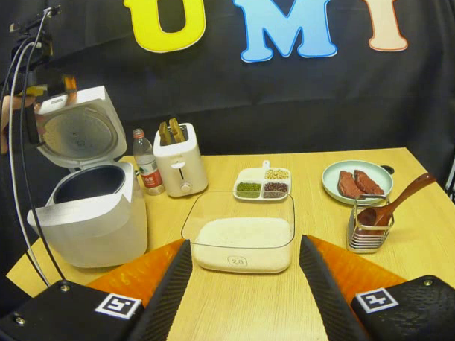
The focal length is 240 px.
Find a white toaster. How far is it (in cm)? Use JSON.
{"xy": [178, 155], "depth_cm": 58.8}
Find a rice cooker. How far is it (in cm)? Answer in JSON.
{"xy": [92, 214], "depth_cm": 33.5}
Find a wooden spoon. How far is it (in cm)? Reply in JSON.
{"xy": [374, 217], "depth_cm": 37.4}
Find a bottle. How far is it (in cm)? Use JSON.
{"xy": [145, 158], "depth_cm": 60.5}
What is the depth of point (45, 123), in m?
0.435
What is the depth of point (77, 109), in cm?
46.0
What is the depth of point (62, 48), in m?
0.712
